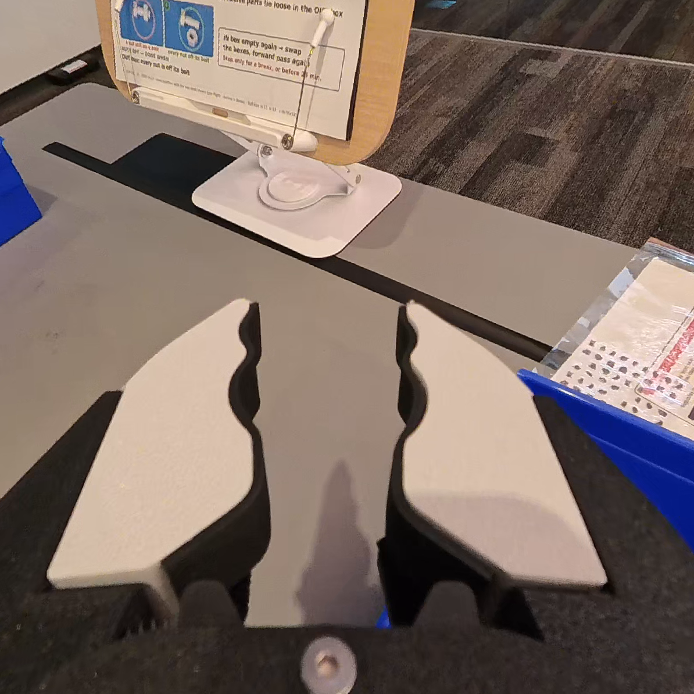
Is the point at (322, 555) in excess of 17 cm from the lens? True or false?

True.

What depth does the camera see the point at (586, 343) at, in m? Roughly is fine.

About 0.41 m.

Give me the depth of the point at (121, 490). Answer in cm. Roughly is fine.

Roughly 7 cm from the viewpoint.

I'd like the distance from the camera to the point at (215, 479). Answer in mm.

Roughly 73 mm from the viewpoint.

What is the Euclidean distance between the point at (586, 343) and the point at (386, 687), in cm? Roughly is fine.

~41 cm

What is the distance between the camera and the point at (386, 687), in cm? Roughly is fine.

I'd say 5 cm.

